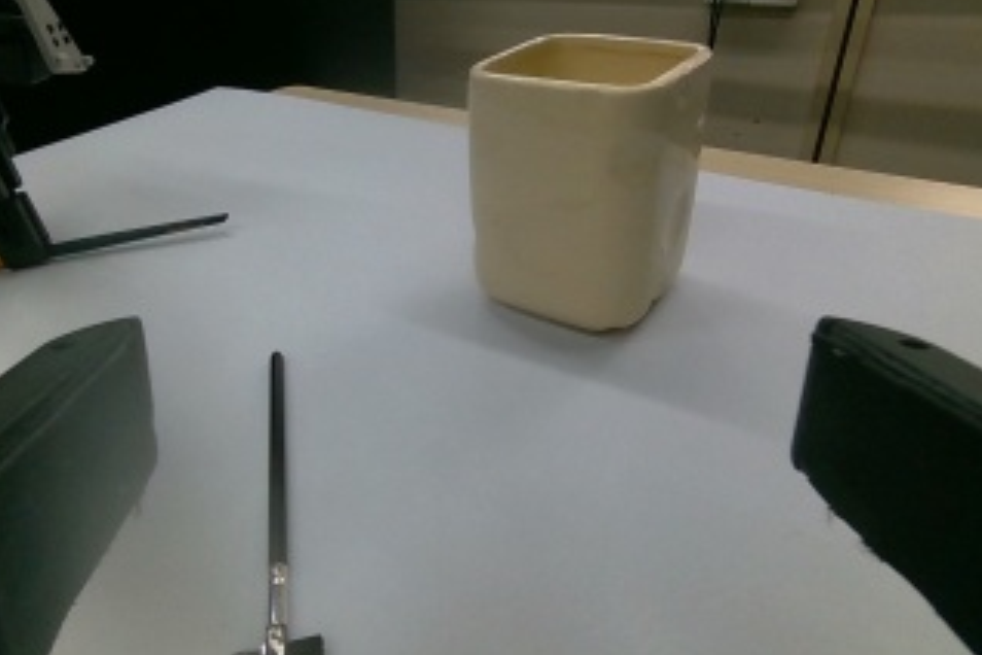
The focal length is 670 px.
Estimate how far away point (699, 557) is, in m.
0.198
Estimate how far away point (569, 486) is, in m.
0.225
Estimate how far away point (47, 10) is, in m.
0.351
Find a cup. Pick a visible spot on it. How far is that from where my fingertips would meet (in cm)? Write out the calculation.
Where the fingertips would meet: pixel (466, 334), depth ≈ 11.2 cm
Cup: pixel (585, 100), depth ≈ 23.9 cm
Forward = object depth − fingertip depth = 23.9 − 11.2 = 12.7 cm
Right of the fingertips ≈ 5.3 cm
Down from the fingertips ≈ -7.6 cm
Total distance = √(forward² + right² + down²) = √(12.7² + 5.3² + (-7.6)²) = 15.7 cm
